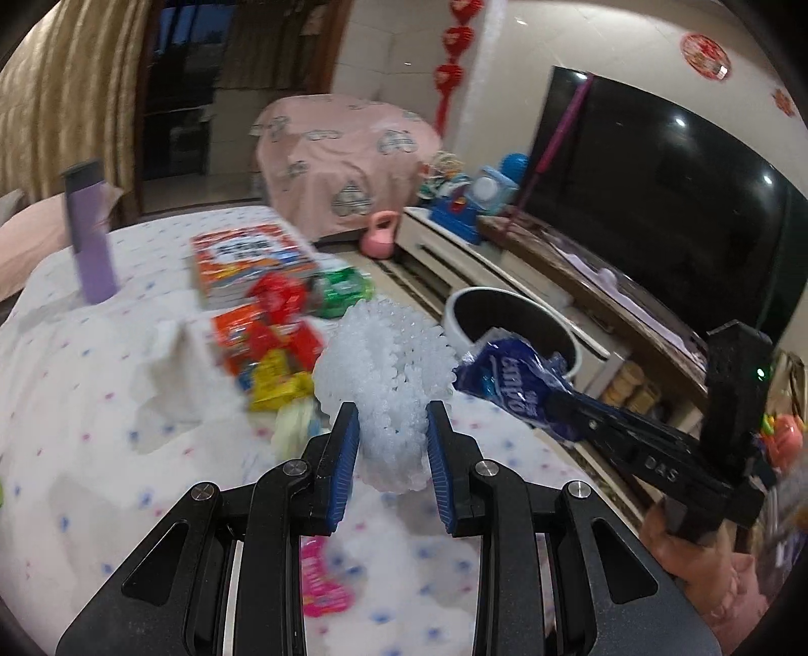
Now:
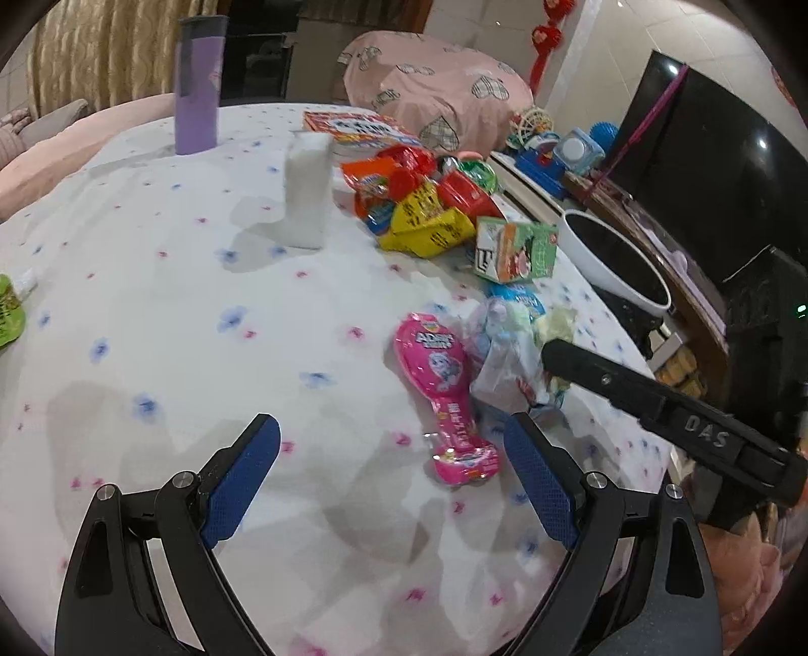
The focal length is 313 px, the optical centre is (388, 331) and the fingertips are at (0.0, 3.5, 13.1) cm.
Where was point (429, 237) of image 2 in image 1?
[282, 400]
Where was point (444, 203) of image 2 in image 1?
[295, 360]
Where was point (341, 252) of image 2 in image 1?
[216, 423]
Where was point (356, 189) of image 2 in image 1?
[225, 346]
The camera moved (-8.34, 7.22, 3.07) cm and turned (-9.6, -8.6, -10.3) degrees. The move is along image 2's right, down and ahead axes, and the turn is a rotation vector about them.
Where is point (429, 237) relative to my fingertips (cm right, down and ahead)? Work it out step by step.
Match in image 1: (282, 400)
Lens distortion: too large to triangulate
Estimated depth ≈ 22.6 cm
Right of the camera ≈ 3.1 cm
Down from the camera ≈ -7.1 cm
Offset = (right, down, depth) − fingertips = (3.1, -7.1, 22.6) − (0.0, 3.5, 13.1) = (3.1, -10.6, 9.5) cm
Would the fingertips close on that exact spot? no
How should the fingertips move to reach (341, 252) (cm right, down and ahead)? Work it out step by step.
Match in image 1: (216, 423)
Lens distortion: too large to triangulate
Estimated depth ≈ 22.7 cm
Right of the camera ≈ -3.6 cm
Down from the camera ≈ -5.9 cm
Offset = (right, down, depth) − fingertips = (-3.6, -5.9, 22.7) − (0.0, 3.5, 13.1) = (-3.6, -9.4, 9.6) cm
Would the fingertips close on that exact spot? no
